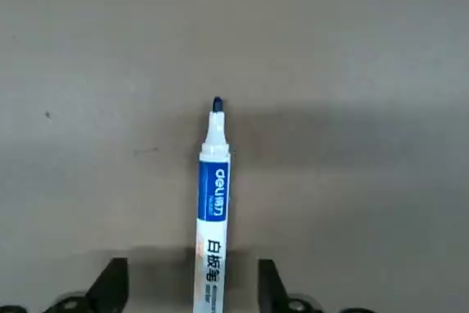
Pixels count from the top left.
What's the planar correction from the current tool axis to the pen at (211, 237)? Answer in a sentence. Move 0.9 centimeters to the right and 1.9 centimeters up.
How far does the pen at (211, 237) lie from the point of view of this shot? Answer in a sentence. It's roughly 14.8 centimeters from the lens.
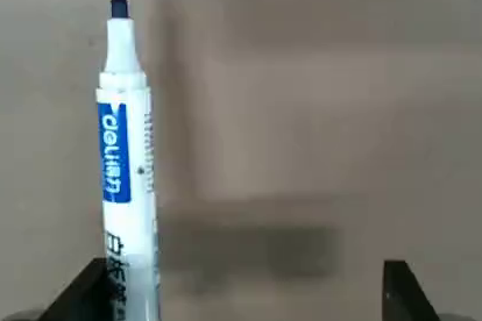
What's the planar correction from the current tool axis to the marker at (127, 219)? Answer in a sentence. Move 3.1 centimeters to the left and 2.8 centimeters up.
How far does the marker at (127, 219) lie from the point of view of this shot? Answer in a sentence. It's roughly 12.1 centimeters from the lens.
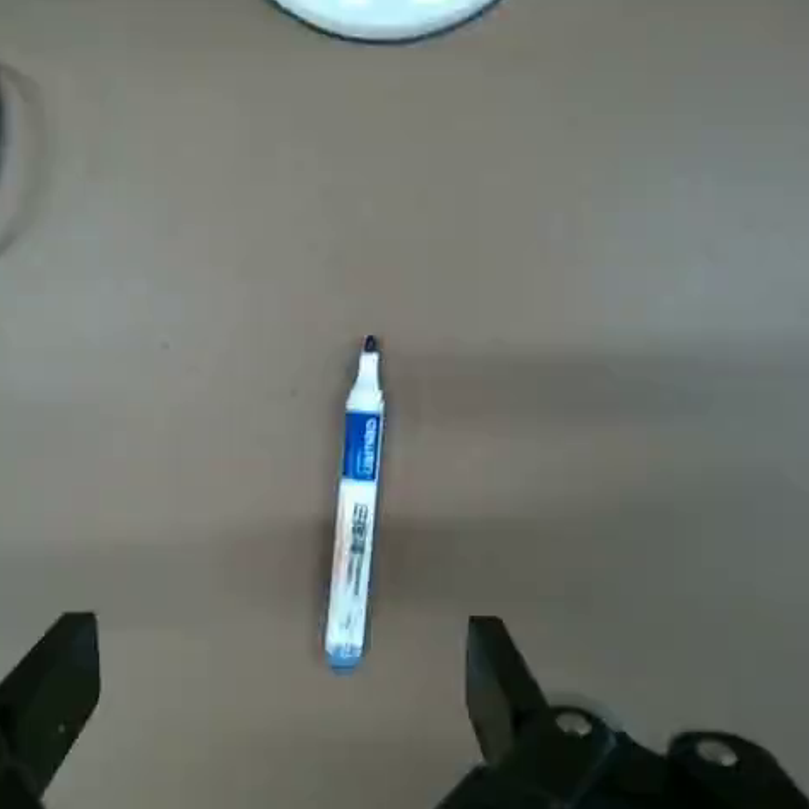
How far does the marker at (353, 508) lie from the point of view of this shot? Answer in a sentence. It's roughly 26.8 centimeters from the lens.
